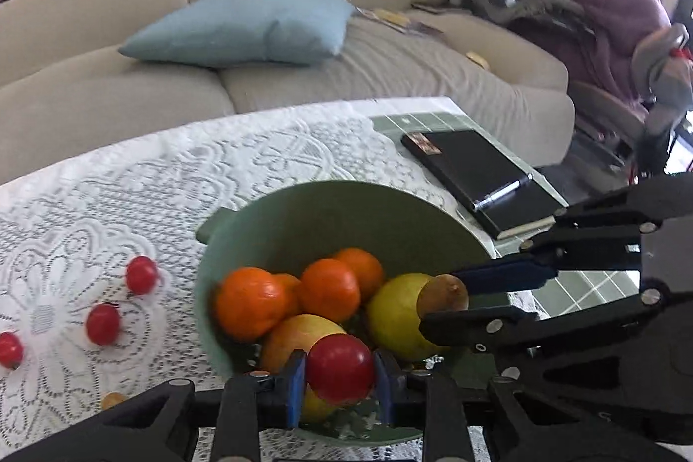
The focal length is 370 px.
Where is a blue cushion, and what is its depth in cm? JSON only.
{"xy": [224, 30], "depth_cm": 56.2}
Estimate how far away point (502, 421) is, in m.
0.08
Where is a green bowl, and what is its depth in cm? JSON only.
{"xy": [296, 226], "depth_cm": 28.2}
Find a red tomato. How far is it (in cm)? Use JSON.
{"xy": [341, 374], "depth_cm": 14.1}
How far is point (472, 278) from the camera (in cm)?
17.8
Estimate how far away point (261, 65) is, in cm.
63.8
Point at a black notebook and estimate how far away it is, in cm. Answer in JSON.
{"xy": [498, 192], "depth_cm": 41.2}
